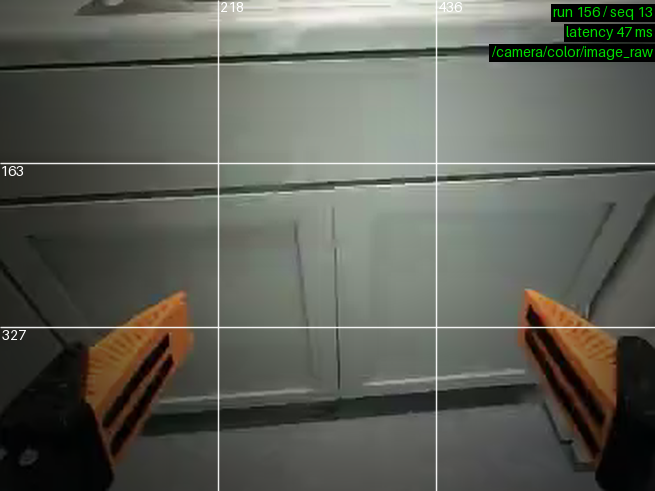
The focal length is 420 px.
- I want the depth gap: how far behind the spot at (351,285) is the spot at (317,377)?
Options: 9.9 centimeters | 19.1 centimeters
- 19.1 centimeters
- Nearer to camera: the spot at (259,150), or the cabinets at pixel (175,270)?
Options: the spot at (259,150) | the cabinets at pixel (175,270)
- the spot at (259,150)
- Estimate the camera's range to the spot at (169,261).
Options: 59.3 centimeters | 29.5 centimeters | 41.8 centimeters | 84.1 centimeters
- 59.3 centimeters
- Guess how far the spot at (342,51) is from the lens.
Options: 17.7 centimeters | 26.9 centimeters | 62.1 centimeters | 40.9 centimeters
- 40.9 centimeters
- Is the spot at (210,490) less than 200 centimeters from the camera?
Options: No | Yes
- Yes
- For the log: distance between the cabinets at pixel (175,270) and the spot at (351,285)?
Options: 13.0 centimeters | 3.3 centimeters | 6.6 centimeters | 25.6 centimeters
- 25.6 centimeters
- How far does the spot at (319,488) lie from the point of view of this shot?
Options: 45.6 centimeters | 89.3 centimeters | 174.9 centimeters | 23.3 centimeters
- 89.3 centimeters
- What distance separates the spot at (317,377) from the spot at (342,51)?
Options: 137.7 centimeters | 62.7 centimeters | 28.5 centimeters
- 62.7 centimeters
